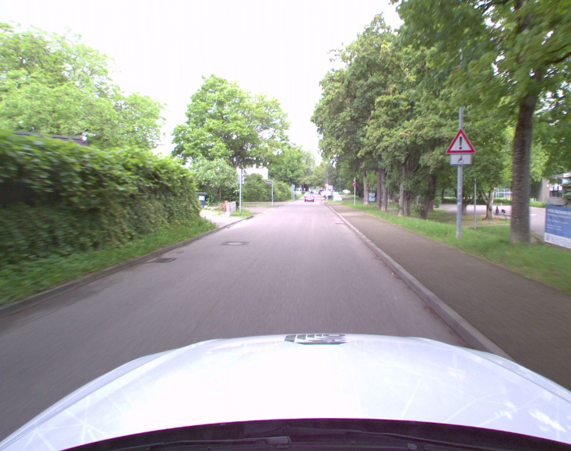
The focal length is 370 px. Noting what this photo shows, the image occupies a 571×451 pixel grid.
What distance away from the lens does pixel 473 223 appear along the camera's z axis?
27.5m

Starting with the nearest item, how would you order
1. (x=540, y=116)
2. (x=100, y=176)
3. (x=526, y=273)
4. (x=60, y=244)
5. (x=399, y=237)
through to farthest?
(x=526, y=273) → (x=60, y=244) → (x=100, y=176) → (x=399, y=237) → (x=540, y=116)

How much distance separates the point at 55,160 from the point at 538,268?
8927 mm

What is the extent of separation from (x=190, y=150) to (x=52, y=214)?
29878 mm

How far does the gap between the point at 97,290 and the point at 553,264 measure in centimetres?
777

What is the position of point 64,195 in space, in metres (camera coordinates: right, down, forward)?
(-4.44, -0.63, 7.79)

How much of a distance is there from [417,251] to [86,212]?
7423 millimetres

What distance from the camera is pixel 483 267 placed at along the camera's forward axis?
6.81m

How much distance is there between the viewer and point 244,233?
1441 centimetres

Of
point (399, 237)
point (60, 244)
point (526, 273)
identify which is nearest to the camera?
point (526, 273)

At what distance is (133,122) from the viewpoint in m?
33.6

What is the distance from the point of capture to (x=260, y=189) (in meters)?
54.3

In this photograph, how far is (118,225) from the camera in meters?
9.29

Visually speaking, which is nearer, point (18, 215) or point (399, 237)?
point (18, 215)

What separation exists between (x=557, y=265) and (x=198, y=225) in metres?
11.4

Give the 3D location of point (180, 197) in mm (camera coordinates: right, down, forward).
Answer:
(-3805, -1068, 13813)

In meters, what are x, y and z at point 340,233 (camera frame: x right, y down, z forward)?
(2.15, 0.27, 14.18)

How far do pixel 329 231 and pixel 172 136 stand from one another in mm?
27751

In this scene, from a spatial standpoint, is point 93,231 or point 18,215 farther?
point 93,231

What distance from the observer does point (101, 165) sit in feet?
27.8

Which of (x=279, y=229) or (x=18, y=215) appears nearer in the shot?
(x=18, y=215)

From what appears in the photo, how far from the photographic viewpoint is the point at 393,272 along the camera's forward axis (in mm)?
7199

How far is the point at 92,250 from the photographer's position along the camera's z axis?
8140mm
